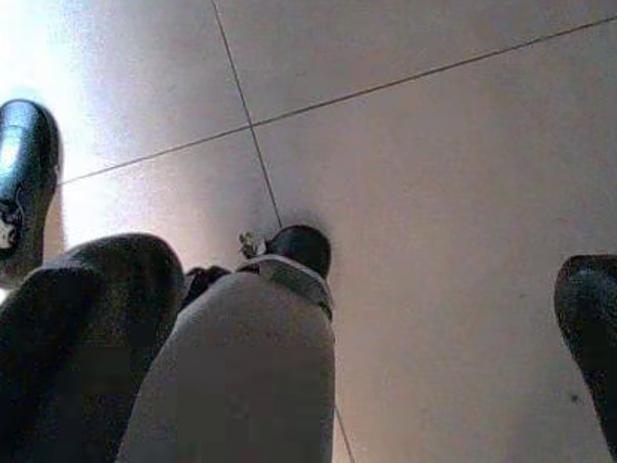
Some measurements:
**I'd like the distance from the camera to the floor located at (470, 63).**
0.586m

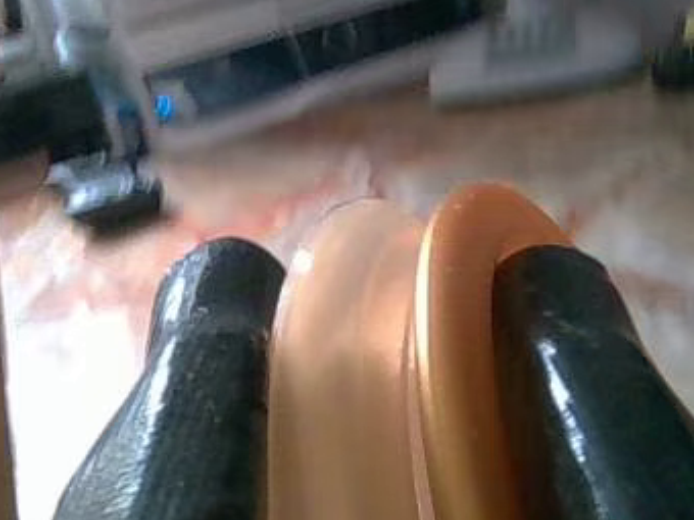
**I'd like the distance from the camera to the disc located at (448, 465).**
0.071m

